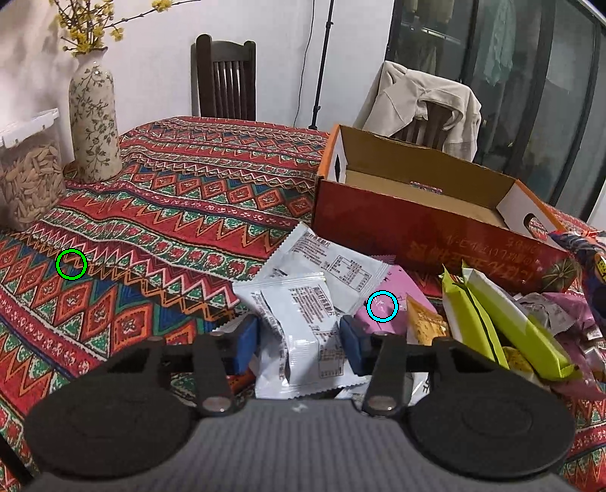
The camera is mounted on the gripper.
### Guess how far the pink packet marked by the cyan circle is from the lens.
Roughly 18.5 cm from the viewpoint.

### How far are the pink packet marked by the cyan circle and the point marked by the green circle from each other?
They're about 26.6 cm apart.

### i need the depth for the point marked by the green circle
Around 19.6 cm.

